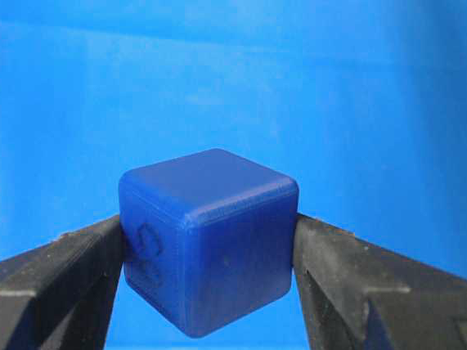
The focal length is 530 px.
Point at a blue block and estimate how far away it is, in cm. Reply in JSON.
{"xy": [208, 217], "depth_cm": 12.3}
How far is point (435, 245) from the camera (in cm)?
45.4
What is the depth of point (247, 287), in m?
0.141
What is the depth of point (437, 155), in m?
0.485
